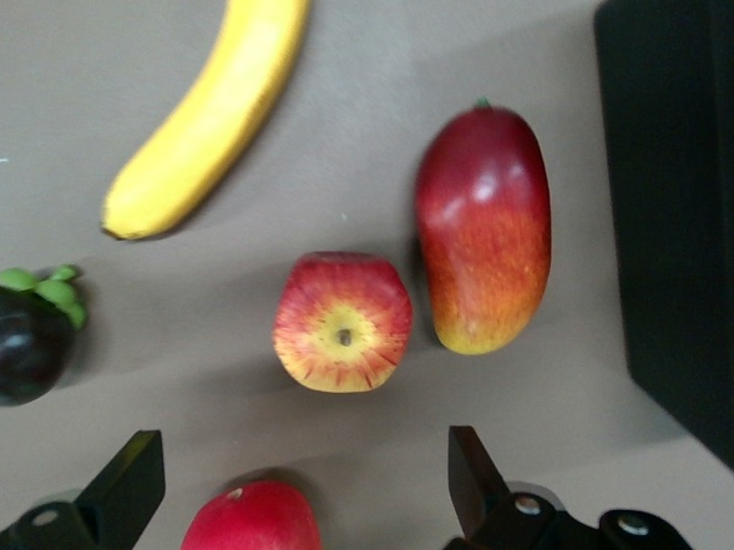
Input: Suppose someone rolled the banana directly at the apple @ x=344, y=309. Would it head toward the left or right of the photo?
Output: Right
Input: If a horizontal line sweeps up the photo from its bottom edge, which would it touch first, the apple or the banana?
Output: The apple
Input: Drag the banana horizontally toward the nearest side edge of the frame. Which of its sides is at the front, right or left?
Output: Left
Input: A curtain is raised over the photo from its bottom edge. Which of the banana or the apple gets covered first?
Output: The apple
